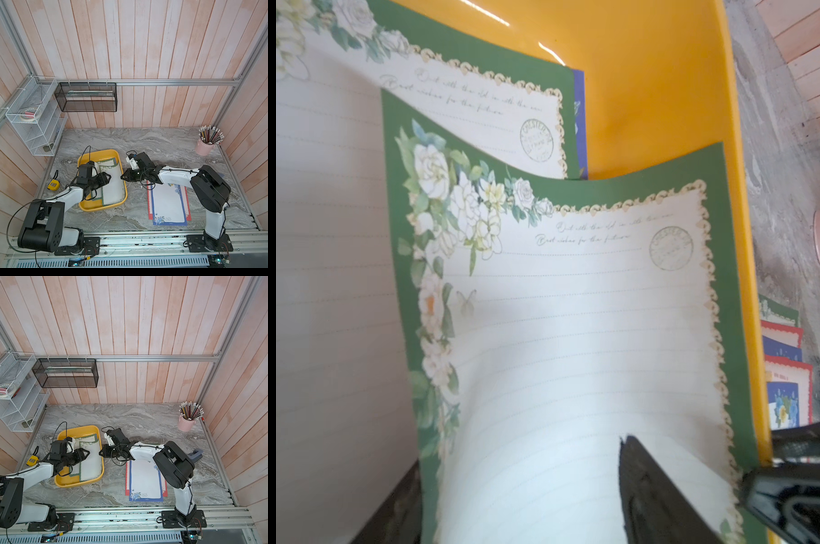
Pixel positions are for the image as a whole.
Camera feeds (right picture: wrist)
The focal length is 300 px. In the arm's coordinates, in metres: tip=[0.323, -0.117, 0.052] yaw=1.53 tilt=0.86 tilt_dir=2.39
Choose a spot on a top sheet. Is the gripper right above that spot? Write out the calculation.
Top sheet: at (576, 329)
Spot straight below the gripper: (494, 429)
Offset right in the picture ≈ 0.042 m
Offset up in the picture ≈ 0.034 m
Picture right, in the arm's axes = (cos(yaw), sin(yaw)) = (cos(1.53), sin(1.53)) = (0.041, 0.999)
Picture up, in the arm's axes = (-sin(yaw), cos(yaw)) = (-0.999, 0.041)
Move = offset right × picture right + offset up × picture up = 0.042 × (0.041, 0.999) + 0.034 × (-0.999, 0.041) = (-0.032, 0.043) m
Goal = tip + move = (0.323, -0.117) + (-0.032, 0.043) = (0.291, -0.074) m
Distance to move = √((-0.032)² + 0.043²) = 0.054 m
Lined up (within 0.02 m)? 0.054 ≥ 0.02, so no
